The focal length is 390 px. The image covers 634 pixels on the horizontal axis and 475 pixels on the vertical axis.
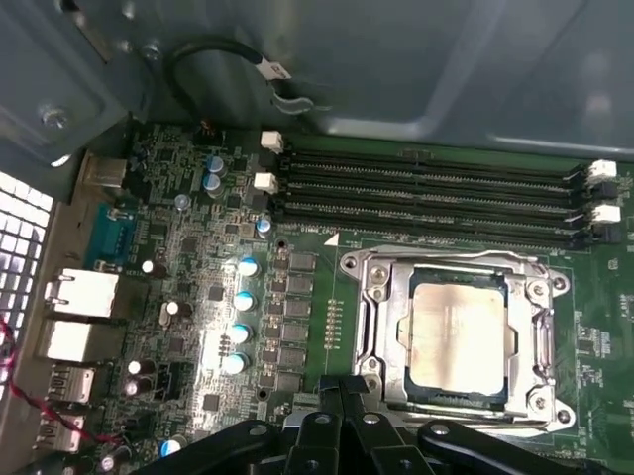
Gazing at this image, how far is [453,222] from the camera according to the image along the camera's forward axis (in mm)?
183

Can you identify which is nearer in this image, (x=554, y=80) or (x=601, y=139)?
(x=554, y=80)

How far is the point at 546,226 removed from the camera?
181 millimetres

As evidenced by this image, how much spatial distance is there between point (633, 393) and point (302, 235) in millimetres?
159

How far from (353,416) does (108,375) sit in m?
0.109

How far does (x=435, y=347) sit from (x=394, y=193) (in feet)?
0.237

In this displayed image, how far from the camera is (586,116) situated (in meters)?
0.162

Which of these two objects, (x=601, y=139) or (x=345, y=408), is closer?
(x=345, y=408)

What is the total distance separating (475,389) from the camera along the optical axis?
6.32 inches

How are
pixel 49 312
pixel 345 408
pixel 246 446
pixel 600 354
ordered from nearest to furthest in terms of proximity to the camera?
pixel 246 446 → pixel 345 408 → pixel 49 312 → pixel 600 354

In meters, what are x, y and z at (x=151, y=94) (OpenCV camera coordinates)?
(-0.069, -0.063, 0.164)

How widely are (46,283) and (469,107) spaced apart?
18.4 cm

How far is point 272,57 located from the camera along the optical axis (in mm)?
151

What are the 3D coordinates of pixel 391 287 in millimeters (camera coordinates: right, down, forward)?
(33, 19, 172)

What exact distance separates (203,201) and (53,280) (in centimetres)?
7.1

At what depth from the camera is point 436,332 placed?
0.545 ft

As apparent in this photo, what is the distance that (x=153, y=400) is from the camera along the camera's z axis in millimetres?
162

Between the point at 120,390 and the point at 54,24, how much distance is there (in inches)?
5.39

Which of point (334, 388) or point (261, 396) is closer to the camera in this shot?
point (334, 388)

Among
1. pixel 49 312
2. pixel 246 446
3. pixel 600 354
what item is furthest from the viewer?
pixel 600 354

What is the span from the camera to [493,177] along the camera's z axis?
0.187 meters

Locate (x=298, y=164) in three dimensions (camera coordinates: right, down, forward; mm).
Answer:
(-8, -38, 190)

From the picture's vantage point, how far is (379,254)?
0.582ft
